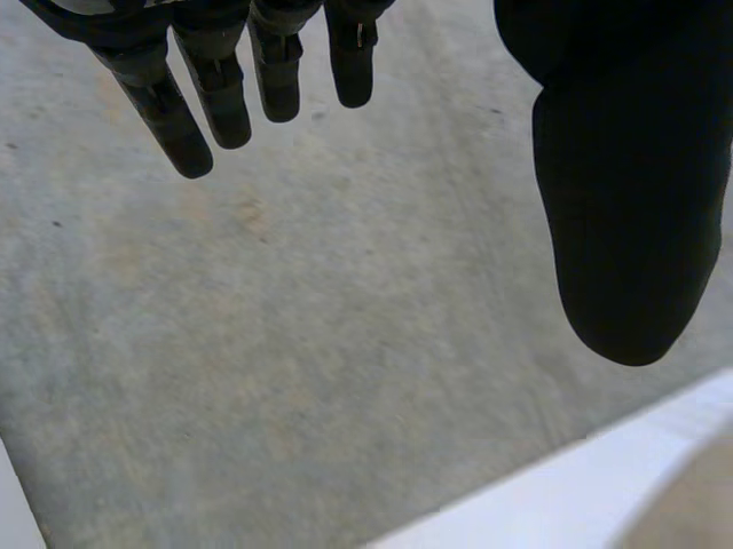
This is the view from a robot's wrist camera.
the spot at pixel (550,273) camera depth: 22.2 inches
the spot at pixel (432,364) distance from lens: 21.2 inches
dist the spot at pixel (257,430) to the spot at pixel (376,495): 6.3 inches
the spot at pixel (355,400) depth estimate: 20.7 inches
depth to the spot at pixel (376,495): 20.8 inches
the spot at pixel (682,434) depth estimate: 20.5 inches
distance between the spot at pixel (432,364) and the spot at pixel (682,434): 11.9 inches
